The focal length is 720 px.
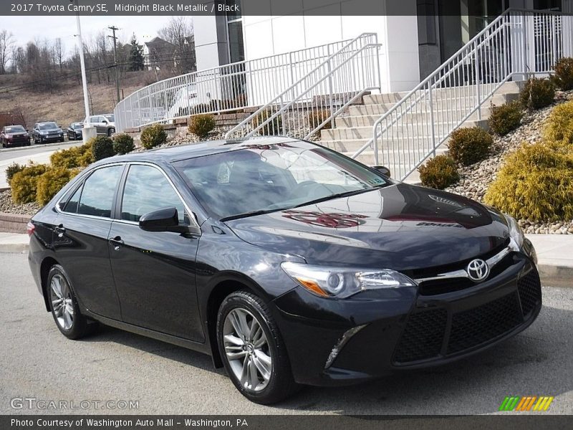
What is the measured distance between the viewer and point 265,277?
4.31m

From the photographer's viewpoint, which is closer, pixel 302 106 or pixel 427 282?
pixel 427 282

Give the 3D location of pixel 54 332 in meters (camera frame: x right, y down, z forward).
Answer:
(-2.32, 1.18, 7.19)

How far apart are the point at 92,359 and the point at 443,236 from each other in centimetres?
333

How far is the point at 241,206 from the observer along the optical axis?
17.0ft

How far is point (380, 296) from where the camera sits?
4004 mm

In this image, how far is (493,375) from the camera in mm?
4617

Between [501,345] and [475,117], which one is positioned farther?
[475,117]

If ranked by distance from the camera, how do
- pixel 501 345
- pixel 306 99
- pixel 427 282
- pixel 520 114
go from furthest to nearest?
pixel 306 99 → pixel 520 114 → pixel 501 345 → pixel 427 282

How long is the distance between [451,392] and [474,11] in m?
16.2

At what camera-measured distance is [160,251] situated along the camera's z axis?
5.18 m

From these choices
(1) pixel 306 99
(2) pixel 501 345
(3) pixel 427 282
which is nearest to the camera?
(3) pixel 427 282

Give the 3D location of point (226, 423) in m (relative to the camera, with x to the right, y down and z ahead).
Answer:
(-0.37, 1.28, 4.43)

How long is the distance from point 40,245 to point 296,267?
362cm

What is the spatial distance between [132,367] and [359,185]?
2335 mm

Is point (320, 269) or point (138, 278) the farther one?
point (138, 278)

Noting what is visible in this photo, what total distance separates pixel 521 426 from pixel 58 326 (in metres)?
4.61

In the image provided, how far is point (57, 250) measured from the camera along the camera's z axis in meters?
6.59

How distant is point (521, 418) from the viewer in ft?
13.1

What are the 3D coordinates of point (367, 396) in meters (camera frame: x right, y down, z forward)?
(0.51, 1.15, 4.55)

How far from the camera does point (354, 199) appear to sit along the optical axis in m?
5.32

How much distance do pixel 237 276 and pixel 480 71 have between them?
10027 mm

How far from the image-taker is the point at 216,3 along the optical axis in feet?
77.5
